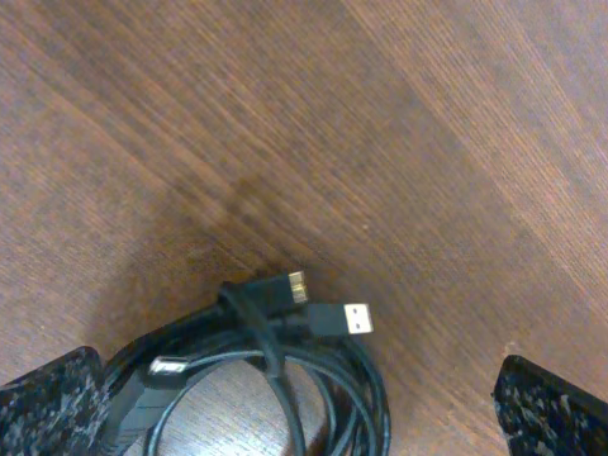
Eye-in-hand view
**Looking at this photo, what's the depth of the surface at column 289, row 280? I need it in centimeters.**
I'd say 15.9 centimeters.

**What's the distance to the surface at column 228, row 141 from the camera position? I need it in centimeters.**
It's 16.1 centimeters away.

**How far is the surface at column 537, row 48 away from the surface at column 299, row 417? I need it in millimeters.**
Close to 208 millimeters.

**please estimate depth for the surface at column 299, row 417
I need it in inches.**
7.5 inches from the camera.

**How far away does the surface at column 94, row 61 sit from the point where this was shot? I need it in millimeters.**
About 144 millimeters from the camera.

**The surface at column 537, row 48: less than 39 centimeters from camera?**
Yes

